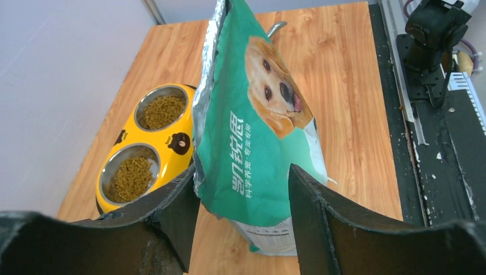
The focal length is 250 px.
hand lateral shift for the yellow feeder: 0.180 m left
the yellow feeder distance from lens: 0.530 m
